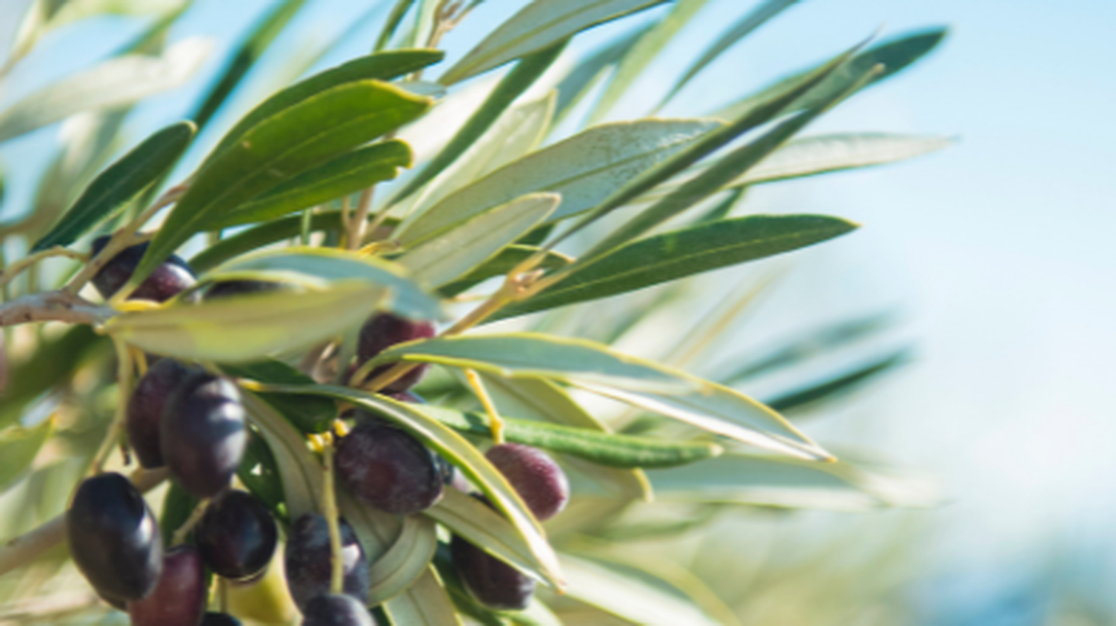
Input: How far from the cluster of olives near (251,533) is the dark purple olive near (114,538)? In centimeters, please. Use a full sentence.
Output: The distance of the dark purple olive near (114,538) from the cluster of olives near (251,533) is about 2.1 cm.
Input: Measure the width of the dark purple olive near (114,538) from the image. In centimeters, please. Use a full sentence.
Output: The real-world width of the dark purple olive near (114,538) is close to 1.2 cm.
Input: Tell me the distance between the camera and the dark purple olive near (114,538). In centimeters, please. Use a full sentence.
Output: The dark purple olive near (114,538) sits 19.1 cm from the camera.
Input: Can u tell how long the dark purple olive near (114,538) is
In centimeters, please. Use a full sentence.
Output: A ruler laid along the dark purple olive near (114,538) would read about 1.8 cm.
